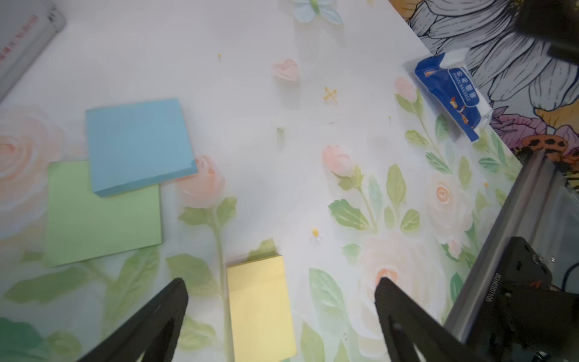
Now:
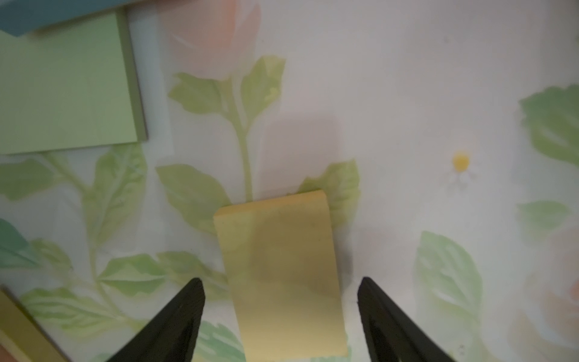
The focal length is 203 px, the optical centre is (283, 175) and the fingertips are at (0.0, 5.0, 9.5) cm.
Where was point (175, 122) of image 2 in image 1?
[181, 231]
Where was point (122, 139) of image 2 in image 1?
[150, 243]
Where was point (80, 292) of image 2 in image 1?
out of view
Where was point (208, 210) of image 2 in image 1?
[198, 279]
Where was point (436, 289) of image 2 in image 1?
[322, 300]
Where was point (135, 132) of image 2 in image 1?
[160, 238]
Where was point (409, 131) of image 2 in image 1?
[292, 221]
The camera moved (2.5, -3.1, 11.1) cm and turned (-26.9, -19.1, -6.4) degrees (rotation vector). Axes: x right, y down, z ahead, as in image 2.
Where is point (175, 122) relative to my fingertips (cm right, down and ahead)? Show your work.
Match in image 1: (181, 231)
Lens distortion: small
Without the rotation = (181, 231) rotated by (26.9, 19.1, 6.4) degrees = (257, 125)
Shift in x = 257 - 175 = 82 px
Pixels from centre = 257 - 283 = -26 px
Depth = (focal length * move right - pixels from centre * move ahead) / shift = (203 * 2.5 - (-26) * 11.1) / 82 = (507.5 - (-288.6)) / 82 = 796.1 / 82 = 9.7 cm
Right of the camera: about -5.1 cm
Down from the camera: about -2.4 cm
From the fingertips = (right, down, depth) - fingertips = (-5.1, -2.4, 9.7) - (0.0, 5.0, 9.5) = (-5.1, -7.4, 0.2) cm
Would the fingertips close on that exact spot? no
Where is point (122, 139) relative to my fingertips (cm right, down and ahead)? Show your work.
Match in image 1: (150, 243)
Lens distortion: small
Without the rotation = (150, 243) rotated by (26.9, 19.1, 6.4) degrees = (234, 133)
Shift in x = 234 - 122 = 112 px
Pixels from centre = 234 - 283 = -49 px
Depth = (focal length * move right - pixels from centre * move ahead) / shift = (203 * 2.5 - (-49) * 11.1) / 112 = (507.5 - (-543.9)) / 112 = 1051.4 / 112 = 9.4 cm
Right of the camera: about -7.4 cm
Down from the camera: about -1.5 cm
From the fingertips = (right, down, depth) - fingertips = (-7.4, -1.5, 9.4) - (0.0, 5.0, 9.5) = (-7.4, -6.5, -0.1) cm
Would the fingertips close on that exact spot? no
